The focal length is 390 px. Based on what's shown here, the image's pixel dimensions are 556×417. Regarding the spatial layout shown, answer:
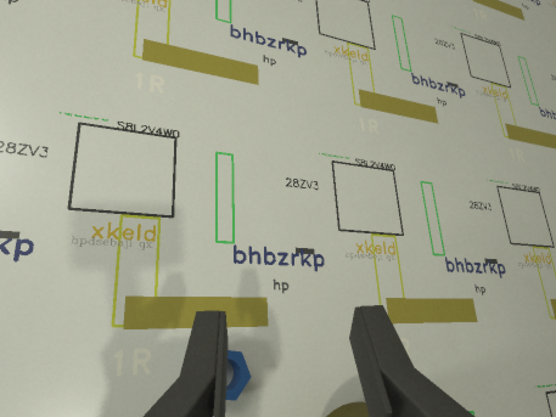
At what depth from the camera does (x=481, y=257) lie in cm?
34.4

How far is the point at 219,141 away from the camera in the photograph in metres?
0.28

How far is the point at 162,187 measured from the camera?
0.25 meters

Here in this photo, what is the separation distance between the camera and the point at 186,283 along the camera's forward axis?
23.6 cm

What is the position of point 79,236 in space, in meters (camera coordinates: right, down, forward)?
(-0.113, 0.016, 0.221)

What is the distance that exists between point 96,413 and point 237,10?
0.992 feet

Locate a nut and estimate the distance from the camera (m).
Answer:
[237,375], 0.223 m

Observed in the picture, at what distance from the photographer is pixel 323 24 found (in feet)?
1.18

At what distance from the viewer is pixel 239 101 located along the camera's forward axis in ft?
0.97

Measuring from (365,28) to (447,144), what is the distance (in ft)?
0.44

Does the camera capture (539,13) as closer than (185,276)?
No

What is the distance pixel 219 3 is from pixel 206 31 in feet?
0.11

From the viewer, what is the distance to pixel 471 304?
1.057ft

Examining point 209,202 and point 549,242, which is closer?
point 209,202

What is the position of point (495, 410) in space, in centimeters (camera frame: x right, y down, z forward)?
(16.4, 15.2, 29.8)

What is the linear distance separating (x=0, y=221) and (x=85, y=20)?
0.15 meters

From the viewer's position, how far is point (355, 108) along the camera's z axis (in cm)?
34.1
